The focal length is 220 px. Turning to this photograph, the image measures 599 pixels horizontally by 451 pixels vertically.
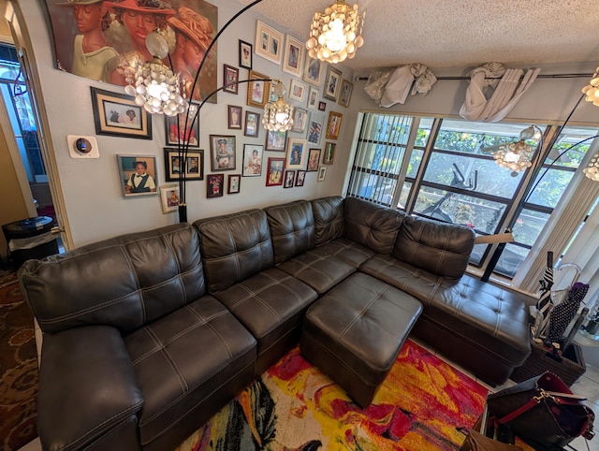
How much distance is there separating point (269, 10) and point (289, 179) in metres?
1.37

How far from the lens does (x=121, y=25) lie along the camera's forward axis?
3.79ft

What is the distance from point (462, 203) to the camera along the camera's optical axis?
8.38 ft

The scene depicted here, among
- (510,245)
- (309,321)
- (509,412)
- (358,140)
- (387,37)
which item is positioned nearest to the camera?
(509,412)

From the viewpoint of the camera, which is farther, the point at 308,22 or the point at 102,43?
the point at 308,22

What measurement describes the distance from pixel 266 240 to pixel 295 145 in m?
1.10

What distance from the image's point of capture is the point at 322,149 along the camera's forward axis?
277cm

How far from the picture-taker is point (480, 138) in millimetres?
2373

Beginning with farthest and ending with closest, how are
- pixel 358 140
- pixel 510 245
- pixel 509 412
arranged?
pixel 358 140, pixel 510 245, pixel 509 412

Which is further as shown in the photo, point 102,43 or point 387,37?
point 387,37

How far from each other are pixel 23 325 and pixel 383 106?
12.6 ft

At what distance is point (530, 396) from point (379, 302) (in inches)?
33.1

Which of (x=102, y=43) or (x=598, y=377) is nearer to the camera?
(x=102, y=43)

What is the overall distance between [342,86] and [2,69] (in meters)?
3.84

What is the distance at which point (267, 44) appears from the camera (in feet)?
5.90

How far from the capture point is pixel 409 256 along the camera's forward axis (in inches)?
91.3

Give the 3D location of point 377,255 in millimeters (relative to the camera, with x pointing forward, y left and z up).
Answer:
(2449, -858, -334)

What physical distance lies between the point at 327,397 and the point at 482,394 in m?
1.15

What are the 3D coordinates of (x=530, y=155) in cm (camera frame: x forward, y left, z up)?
(185, -191, 58)

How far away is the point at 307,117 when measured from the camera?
7.81ft

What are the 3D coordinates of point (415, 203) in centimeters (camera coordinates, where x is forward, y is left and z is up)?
(283, -147, 28)

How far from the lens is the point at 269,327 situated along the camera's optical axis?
1376 millimetres

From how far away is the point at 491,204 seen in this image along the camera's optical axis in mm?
2391
